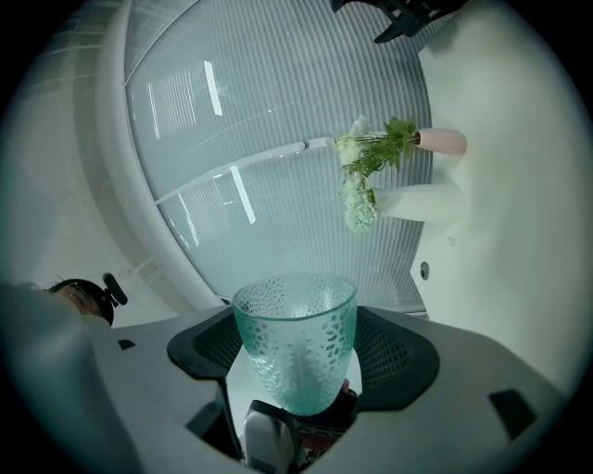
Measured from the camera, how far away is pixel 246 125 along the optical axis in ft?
1.508

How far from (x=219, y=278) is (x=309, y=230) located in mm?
1035

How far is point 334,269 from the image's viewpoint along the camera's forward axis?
771mm

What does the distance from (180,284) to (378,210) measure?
2.482 m

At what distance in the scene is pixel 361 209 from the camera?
260 millimetres

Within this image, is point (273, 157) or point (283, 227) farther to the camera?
point (283, 227)

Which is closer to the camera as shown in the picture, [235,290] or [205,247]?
[205,247]

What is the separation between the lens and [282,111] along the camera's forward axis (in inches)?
16.07

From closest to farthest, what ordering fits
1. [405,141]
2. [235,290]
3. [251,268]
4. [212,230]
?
[405,141] → [212,230] → [251,268] → [235,290]

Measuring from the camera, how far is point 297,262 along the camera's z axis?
806mm

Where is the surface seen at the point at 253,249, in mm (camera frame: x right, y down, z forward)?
(-276, 78, 840)

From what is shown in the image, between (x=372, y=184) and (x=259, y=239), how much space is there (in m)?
0.625

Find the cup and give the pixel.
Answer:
(295, 343)

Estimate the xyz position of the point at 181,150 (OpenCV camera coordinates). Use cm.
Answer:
(-66.0, -49.1, 57.3)

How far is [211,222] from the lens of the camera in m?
0.812

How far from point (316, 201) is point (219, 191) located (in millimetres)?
517

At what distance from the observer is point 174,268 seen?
137.5cm

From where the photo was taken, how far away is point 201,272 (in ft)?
4.064
